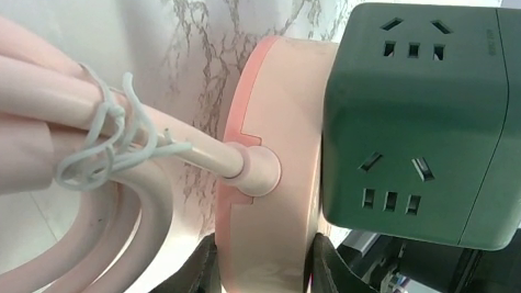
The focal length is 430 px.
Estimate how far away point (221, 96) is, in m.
0.17
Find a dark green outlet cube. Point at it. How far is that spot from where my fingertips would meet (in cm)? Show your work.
Where the fingertips would meet: at (266, 247), depth ≈ 14.9 cm
Dark green outlet cube: at (446, 101), depth ≈ 10.4 cm
Ahead = object depth - fingertip depth = 10.4 - 14.9 = -4.5 cm
Right of the fingertips ≈ 4.4 cm
Down from the fingertips ≈ -4.1 cm
Distance = sqrt(ahead^2 + right^2 + down^2) = sqrt((-4.5)^2 + 4.4^2 + (-4.1)^2) = 7.5 cm
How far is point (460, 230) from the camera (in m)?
0.13
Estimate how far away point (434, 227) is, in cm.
13.0
